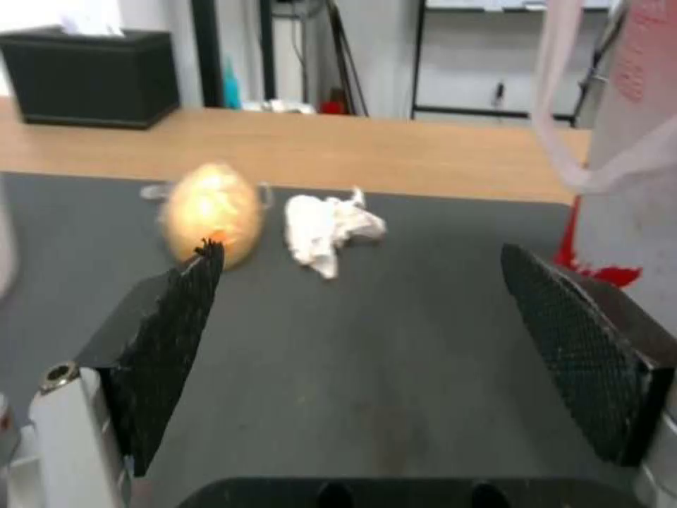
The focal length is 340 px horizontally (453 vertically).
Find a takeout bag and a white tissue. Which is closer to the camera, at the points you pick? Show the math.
Takeout bag: pixel (619, 240), depth ≈ 18.2 cm
White tissue: pixel (318, 226), depth ≈ 29.0 cm
Compare the depths: 18.2 < 29.0
Closer: takeout bag
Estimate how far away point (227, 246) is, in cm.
26.8
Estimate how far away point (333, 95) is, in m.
2.491
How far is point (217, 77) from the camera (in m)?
0.766
